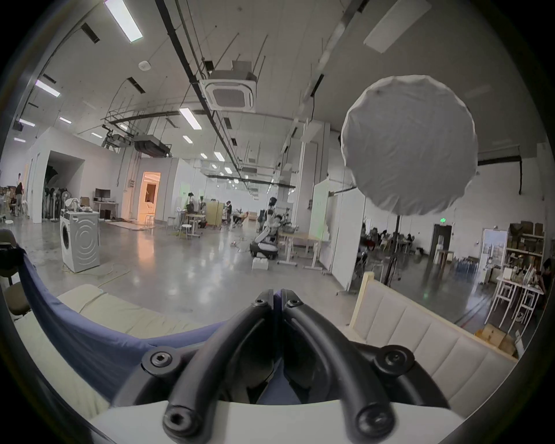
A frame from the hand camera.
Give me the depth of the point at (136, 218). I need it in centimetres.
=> 542.5
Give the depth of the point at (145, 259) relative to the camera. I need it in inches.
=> 93.5
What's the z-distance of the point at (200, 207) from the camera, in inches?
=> 235.1
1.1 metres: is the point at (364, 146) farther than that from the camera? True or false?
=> False.
